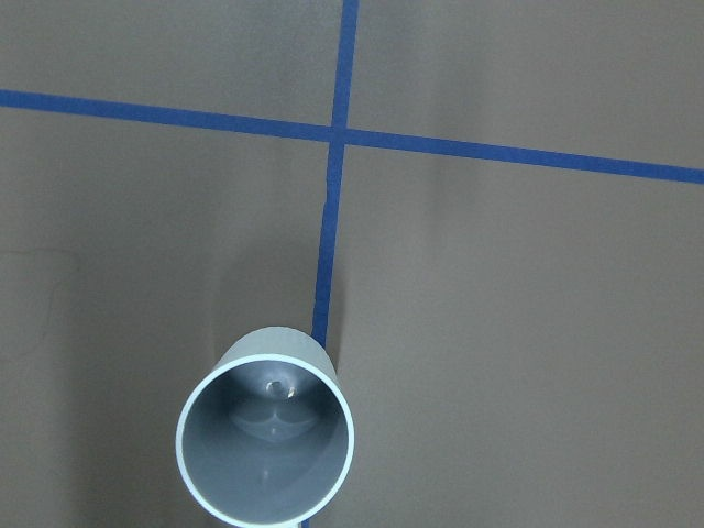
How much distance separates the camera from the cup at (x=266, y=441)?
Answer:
323 millimeters, roughly.
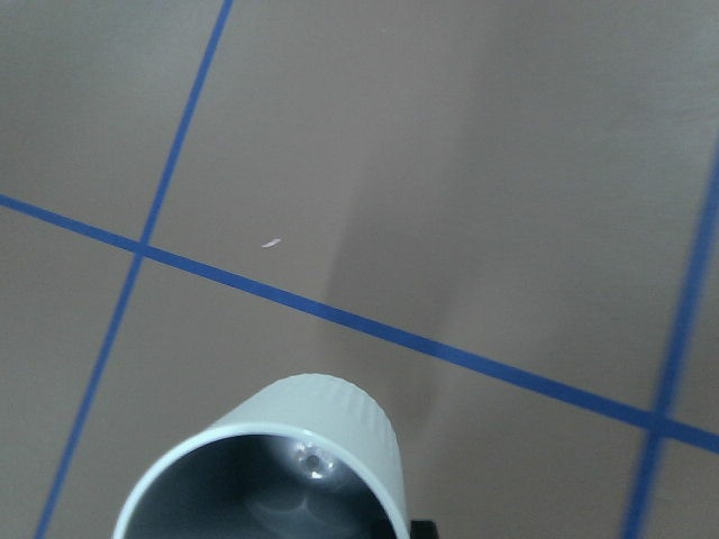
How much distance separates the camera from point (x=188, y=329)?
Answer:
406 millimeters, roughly.
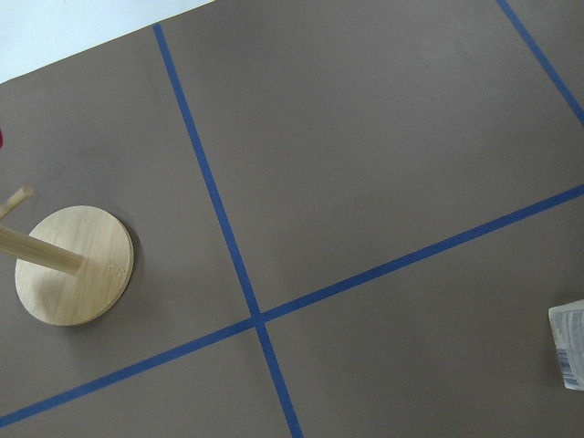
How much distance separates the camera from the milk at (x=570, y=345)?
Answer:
362 millimeters, roughly.
